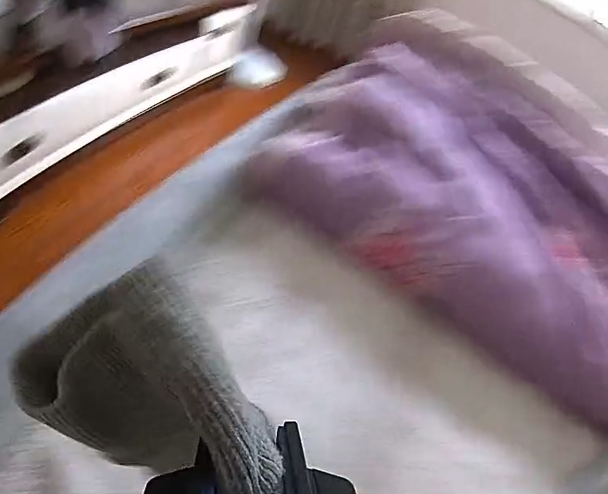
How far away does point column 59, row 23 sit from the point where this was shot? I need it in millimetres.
873 millimetres
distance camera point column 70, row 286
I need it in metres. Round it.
0.35 metres
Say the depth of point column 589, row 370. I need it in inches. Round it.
17 inches
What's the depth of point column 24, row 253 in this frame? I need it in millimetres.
962 millimetres
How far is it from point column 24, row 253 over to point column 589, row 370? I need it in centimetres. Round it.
107 centimetres
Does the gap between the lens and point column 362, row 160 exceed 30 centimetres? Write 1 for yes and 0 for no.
1
